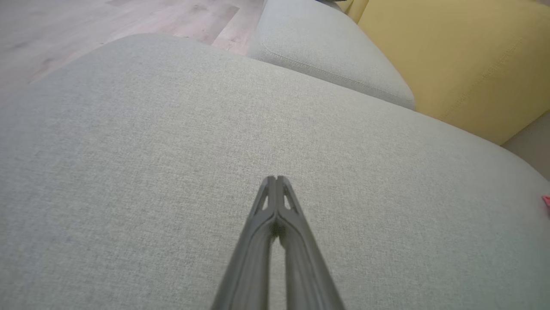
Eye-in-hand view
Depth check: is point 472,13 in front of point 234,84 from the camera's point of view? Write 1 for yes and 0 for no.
0

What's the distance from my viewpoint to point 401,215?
23.6 centimetres

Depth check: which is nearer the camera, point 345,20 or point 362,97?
Point 362,97

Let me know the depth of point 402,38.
87.9 centimetres

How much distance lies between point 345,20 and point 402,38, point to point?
40.8 centimetres

